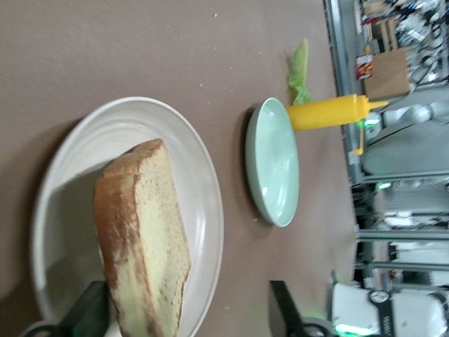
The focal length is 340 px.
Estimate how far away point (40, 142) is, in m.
0.204
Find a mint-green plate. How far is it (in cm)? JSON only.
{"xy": [271, 152], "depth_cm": 56.3}
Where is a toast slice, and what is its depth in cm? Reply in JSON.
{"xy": [145, 255], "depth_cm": 16.7}
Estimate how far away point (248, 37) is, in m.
0.539
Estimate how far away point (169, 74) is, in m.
0.333
